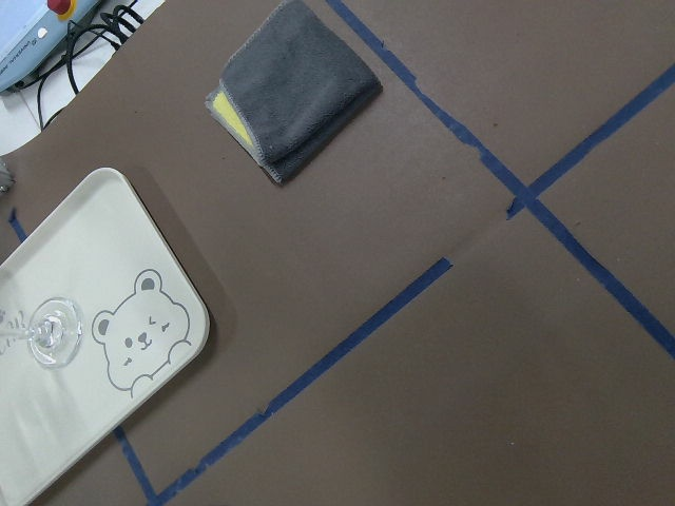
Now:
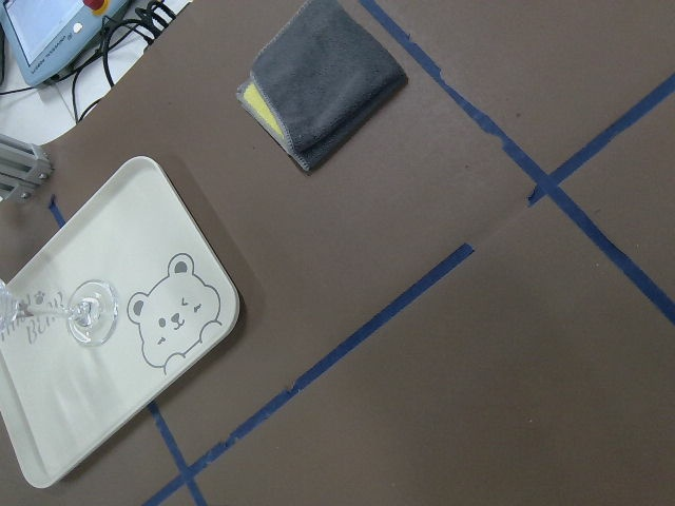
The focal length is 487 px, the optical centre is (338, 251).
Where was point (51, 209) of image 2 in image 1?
[11, 223]
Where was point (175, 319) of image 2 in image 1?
[142, 339]
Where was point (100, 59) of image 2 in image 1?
[65, 65]
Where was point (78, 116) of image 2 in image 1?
[43, 125]
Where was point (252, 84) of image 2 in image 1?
[221, 93]
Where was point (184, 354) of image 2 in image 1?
[151, 376]
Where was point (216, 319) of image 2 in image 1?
[185, 339]
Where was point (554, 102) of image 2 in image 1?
[531, 112]
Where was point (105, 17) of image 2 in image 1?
[71, 22]
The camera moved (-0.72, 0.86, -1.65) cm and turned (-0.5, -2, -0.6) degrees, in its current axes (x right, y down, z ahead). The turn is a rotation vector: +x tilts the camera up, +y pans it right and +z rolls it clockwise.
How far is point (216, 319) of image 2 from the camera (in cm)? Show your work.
In image 1: (185, 339)
Lens distortion: small
With the camera's turn undone = (185, 339) rotated by (0.5, 2, 0.6) degrees = (203, 332)
Disparity in x = 203 - 216 = -13 px
Pixels from centre = 203 - 338 = -135 px
Depth = (focal length · move right - pixels from centre · move ahead) / disparity = (487 · (-0.72) - (-135) · (-1.65)) / (-13) = (-350.64 - 222.75) / (-13) = -573.39 / (-13) = 44.1 cm
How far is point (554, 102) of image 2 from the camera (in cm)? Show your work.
In image 1: (531, 112)
Lens distortion: small
With the camera's turn undone = (531, 112) rotated by (0.5, 2, 0.6) degrees = (553, 107)
Disparity in y = 107 - 102 = 5 px, too small to triangulate
Depth ≈ 37.1 cm
